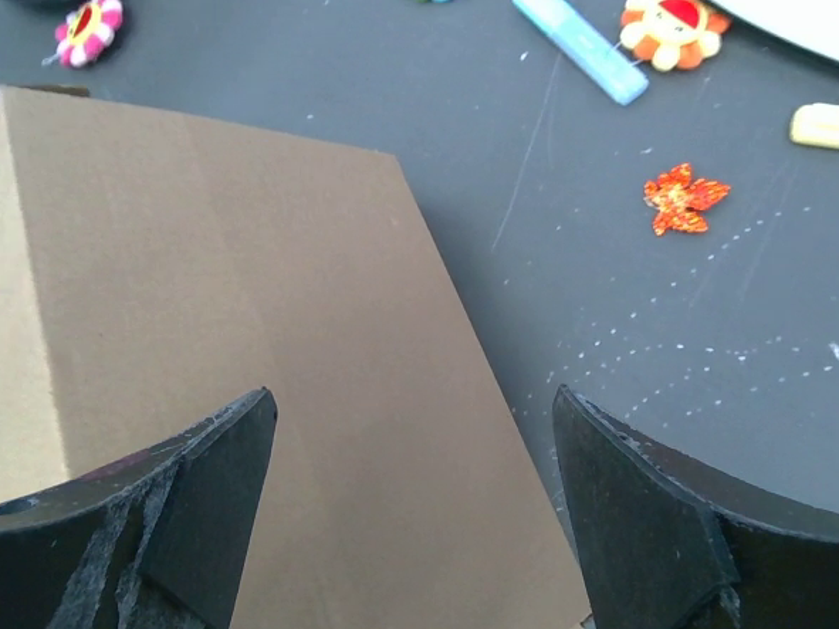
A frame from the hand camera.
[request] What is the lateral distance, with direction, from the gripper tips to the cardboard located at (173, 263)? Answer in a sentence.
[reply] Taken left-right from the claw, the cardboard located at (173, 263) is located 86 mm left.
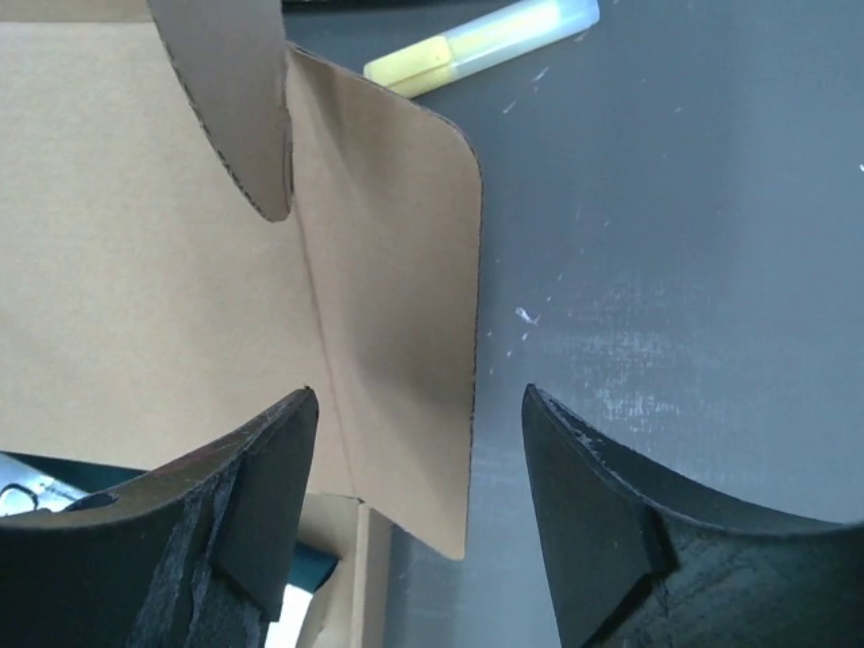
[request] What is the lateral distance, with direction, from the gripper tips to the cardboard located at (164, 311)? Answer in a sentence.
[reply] Taken left-right from the claw, the cardboard located at (164, 311) is located 96 mm left.
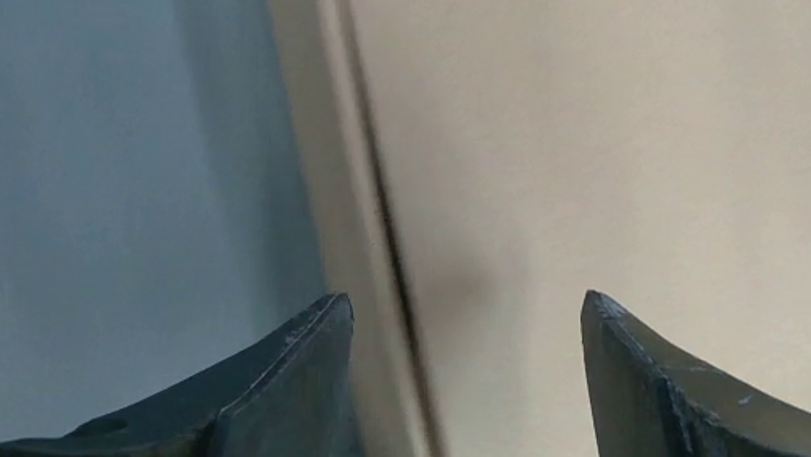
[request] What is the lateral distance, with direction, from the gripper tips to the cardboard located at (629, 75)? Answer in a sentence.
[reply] Taken left-right from the claw, the cardboard located at (629, 75) is located 50 mm right.
